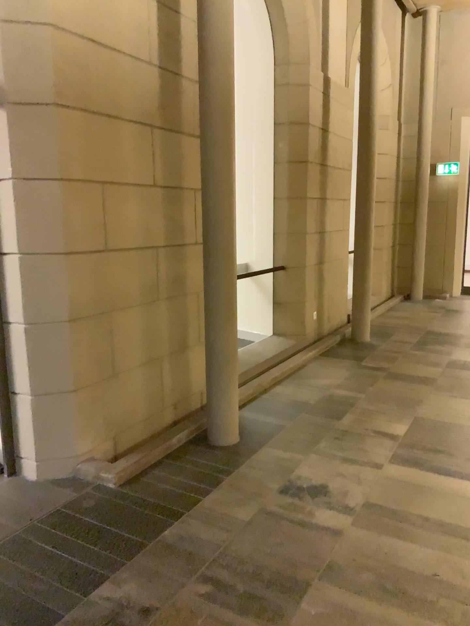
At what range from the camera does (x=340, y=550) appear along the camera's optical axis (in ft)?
7.80

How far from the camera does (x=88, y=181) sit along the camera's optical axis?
9.88 feet

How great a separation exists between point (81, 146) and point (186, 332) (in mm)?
1514

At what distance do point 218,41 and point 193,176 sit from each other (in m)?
0.93

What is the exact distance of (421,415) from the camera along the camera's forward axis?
391cm

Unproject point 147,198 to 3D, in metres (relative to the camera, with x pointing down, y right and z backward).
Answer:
(-0.72, -0.58, -3.46)

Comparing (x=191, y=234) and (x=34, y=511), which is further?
(x=191, y=234)

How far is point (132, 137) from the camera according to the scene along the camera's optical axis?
3297 millimetres

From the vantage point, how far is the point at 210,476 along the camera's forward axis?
304 cm

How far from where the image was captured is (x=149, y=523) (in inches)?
101

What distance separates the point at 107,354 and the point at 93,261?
59 cm

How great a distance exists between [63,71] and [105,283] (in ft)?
3.93

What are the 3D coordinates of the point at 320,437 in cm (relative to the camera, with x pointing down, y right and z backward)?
(90, 59, -356)

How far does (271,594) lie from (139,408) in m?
1.73

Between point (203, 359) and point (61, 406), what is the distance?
96cm

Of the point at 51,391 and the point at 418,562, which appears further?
the point at 51,391

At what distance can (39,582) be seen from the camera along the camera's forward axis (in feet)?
7.07

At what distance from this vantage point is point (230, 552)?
235 cm

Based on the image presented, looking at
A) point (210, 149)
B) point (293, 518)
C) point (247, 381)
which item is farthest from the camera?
point (247, 381)

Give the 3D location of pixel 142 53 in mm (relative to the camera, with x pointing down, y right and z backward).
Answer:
(-1595, -581, -3299)

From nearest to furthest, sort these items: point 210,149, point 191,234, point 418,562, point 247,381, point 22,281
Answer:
point 418,562, point 22,281, point 210,149, point 191,234, point 247,381

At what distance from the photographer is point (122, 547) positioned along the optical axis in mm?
2383
